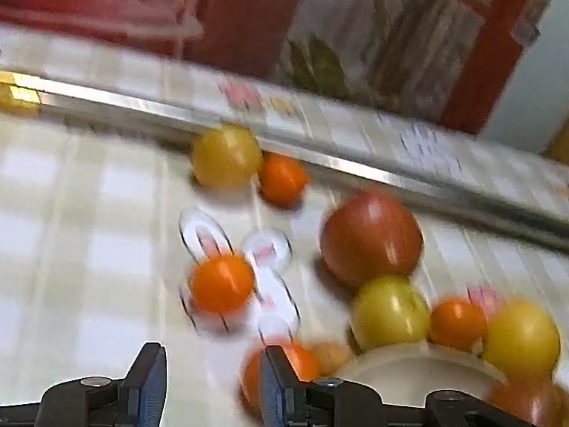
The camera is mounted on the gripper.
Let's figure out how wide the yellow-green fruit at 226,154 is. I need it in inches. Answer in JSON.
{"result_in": 1.8}
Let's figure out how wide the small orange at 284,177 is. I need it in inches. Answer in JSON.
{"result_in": 1.3}
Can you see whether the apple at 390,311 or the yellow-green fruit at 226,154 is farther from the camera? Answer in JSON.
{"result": "yellow-green fruit"}
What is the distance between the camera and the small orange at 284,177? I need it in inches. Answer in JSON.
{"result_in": 15.1}
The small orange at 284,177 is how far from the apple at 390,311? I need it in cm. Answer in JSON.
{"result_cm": 13.0}
